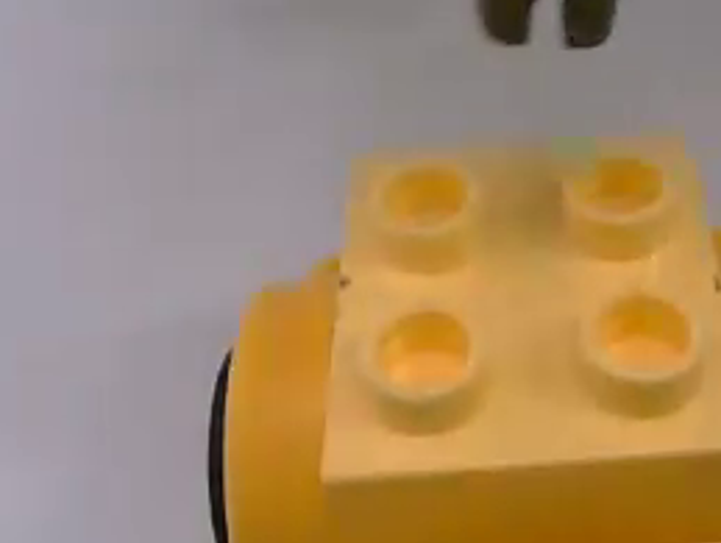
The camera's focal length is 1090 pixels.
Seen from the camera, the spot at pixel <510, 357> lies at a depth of 0.082 meters.
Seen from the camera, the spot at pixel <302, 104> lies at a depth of 0.175 meters.
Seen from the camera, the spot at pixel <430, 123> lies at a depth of 0.168 meters.
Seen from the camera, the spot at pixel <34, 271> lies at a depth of 0.161 meters.
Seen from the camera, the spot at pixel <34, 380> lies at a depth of 0.148 meters.
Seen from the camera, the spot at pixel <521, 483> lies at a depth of 0.076 meters.
